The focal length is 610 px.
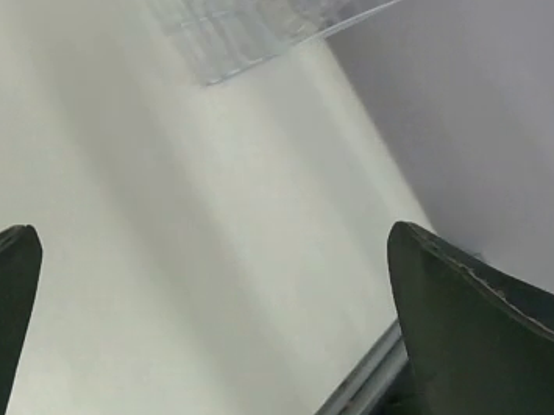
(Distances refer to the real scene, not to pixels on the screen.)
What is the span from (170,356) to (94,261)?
3.63 inches

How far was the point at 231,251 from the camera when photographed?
1.770ft

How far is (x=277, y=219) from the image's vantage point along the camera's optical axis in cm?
59.4

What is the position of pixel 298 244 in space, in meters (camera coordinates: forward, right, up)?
(0.604, 0.020, -0.035)

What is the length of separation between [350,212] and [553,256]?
28.9cm

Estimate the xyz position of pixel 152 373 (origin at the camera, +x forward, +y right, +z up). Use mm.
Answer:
(446, -91, -121)

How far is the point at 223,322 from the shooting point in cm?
50.8

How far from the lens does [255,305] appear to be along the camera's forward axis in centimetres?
53.8

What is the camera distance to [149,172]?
503 millimetres

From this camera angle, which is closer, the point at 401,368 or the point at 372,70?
the point at 401,368

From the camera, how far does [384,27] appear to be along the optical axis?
0.79 meters

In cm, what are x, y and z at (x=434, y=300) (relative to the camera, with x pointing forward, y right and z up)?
(12.3, 3.0, -1.8)

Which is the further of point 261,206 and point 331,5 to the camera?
point 331,5

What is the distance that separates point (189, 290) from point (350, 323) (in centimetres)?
19.3

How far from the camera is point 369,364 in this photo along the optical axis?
2.015 ft

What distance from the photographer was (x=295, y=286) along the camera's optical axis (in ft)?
1.90

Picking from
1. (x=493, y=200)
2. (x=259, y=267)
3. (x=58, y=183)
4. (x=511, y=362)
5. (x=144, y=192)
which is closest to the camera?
(x=511, y=362)

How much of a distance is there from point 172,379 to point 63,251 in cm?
12.5

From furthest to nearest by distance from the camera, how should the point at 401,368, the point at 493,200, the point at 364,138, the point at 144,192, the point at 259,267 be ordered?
the point at 493,200 > the point at 364,138 > the point at 401,368 > the point at 259,267 > the point at 144,192

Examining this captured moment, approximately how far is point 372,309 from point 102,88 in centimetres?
35.2

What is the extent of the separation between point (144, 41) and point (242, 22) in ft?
0.48

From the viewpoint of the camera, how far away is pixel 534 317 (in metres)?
0.09

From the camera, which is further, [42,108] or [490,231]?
[490,231]
